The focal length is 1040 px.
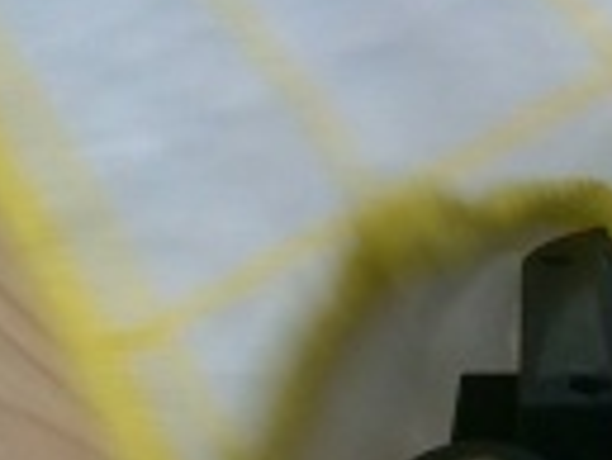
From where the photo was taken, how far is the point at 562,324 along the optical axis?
0.088 meters

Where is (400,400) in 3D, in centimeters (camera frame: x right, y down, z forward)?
(1.1, 2.0, 12.1)

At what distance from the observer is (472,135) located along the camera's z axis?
149 millimetres

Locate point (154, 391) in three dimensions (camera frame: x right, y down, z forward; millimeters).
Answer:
(-17, 19, 126)

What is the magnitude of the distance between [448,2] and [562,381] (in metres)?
0.101

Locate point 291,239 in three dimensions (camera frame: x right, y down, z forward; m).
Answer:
(-0.001, 0.001, 0.140)

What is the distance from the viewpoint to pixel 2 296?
6.07 inches

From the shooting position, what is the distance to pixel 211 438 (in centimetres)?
11.9

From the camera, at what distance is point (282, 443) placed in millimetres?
117

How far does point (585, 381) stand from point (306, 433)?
0.045 metres

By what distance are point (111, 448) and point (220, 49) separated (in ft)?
0.228

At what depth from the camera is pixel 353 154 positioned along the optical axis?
0.493 feet

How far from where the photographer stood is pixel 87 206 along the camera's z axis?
15.2cm

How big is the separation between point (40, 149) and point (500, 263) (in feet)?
0.233

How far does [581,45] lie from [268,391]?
0.076 m

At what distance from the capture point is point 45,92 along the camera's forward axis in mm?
171

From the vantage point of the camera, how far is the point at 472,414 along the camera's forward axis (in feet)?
0.293
